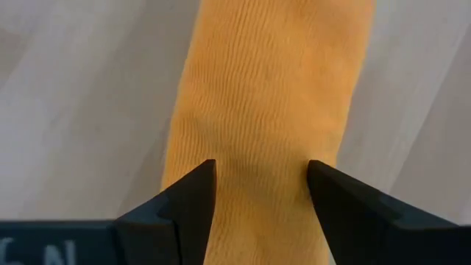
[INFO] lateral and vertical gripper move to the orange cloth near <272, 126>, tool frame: 0.006 meters to the right, 0.020 meters up
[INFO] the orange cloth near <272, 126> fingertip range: 0.023 meters
